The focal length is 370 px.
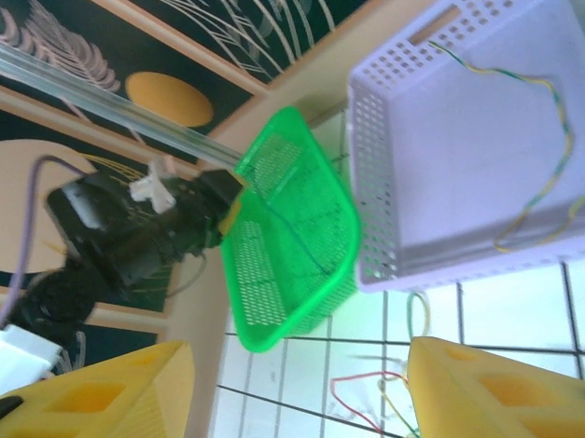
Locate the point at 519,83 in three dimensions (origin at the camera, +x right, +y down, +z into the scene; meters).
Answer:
(0.256, -0.153, 0.414)

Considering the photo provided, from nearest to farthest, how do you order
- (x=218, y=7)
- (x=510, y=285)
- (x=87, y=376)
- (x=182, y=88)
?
1. (x=87, y=376)
2. (x=510, y=285)
3. (x=218, y=7)
4. (x=182, y=88)

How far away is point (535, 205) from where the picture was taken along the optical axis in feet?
1.194

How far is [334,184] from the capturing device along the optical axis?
0.469m

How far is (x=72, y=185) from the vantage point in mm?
356

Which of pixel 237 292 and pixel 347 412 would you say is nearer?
pixel 347 412

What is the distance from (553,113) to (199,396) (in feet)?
2.572

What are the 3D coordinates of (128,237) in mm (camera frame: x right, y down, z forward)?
(-169, 19, 376)

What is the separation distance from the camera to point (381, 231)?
0.462m

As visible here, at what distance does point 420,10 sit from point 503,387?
22.04 inches

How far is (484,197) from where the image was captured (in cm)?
40.7

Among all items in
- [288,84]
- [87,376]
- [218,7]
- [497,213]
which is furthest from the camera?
[288,84]

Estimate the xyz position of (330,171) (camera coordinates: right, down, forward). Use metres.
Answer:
(0.050, -0.063, 0.482)

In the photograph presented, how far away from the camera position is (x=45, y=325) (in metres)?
0.325

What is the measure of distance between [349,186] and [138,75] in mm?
462

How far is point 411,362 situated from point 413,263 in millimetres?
384

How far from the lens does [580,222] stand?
12.95 inches

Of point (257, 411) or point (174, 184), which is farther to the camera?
point (257, 411)

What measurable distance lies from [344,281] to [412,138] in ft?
0.738

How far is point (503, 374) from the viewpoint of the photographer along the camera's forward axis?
0.070 meters

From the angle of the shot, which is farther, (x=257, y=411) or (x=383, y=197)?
(x=257, y=411)

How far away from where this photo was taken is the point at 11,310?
1.047ft

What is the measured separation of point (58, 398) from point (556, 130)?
0.448 metres
